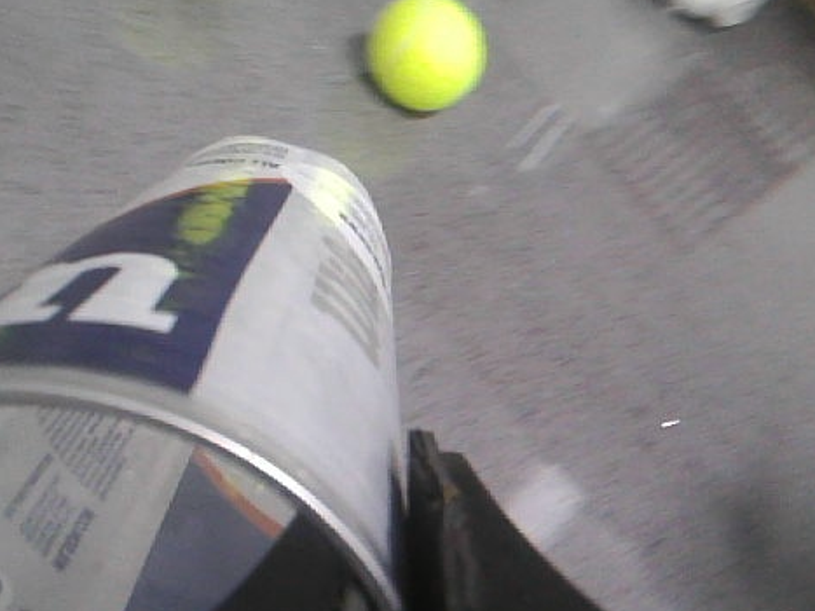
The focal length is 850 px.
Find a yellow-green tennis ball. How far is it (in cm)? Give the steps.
Pixel: (428, 49)
Endpoints: (367, 52), (486, 52)
Span in the image = 486 - 367 = 119 px
Actual span ~ 7.0 cm
Depth = focal length * actual span / span in the image = 850 * 7.0 / 119 = 50.0 cm
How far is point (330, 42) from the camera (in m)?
0.516
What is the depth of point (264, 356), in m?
0.109
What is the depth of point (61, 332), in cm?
10.1
